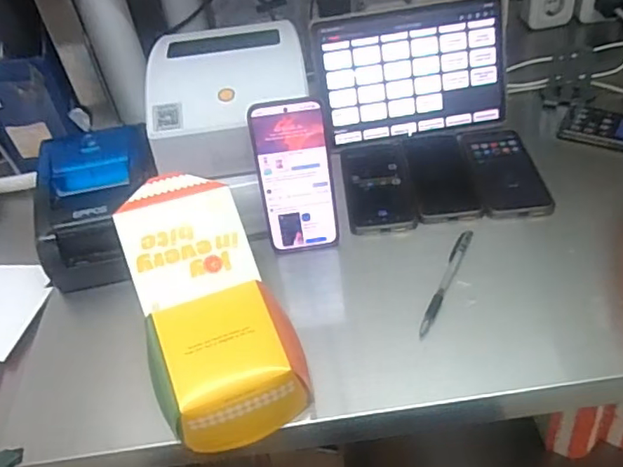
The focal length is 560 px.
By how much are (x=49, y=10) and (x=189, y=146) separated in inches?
11.53

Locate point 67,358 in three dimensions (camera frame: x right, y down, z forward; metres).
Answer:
(-0.269, 0.139, 0.627)

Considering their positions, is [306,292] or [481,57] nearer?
[306,292]

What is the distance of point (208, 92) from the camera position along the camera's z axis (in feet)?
1.98

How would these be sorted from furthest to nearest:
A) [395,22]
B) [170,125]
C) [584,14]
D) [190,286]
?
[584,14]
[395,22]
[170,125]
[190,286]

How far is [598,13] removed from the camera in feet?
3.21

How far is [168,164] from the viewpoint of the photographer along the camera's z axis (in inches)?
23.62

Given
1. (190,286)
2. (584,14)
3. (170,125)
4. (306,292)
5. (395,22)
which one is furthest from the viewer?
(584,14)

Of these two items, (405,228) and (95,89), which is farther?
(95,89)

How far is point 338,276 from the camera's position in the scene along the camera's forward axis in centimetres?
65.2

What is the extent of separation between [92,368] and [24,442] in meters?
0.10

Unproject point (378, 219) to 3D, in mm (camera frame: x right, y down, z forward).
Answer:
(78, -15, 649)

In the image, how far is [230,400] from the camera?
1.383 feet

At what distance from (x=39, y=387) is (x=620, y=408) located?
0.97 metres

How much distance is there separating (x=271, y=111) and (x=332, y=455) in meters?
0.65

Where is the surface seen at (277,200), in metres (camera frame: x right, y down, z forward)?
(-0.035, -0.034, 0.608)

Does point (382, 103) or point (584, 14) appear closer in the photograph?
point (382, 103)

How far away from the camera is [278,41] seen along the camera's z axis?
2.147 feet

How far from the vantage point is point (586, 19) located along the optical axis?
0.99 m

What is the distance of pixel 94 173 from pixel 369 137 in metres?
0.35

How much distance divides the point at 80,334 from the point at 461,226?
44.8 cm

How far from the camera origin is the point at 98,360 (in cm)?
64.6

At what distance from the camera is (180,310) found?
1.487ft
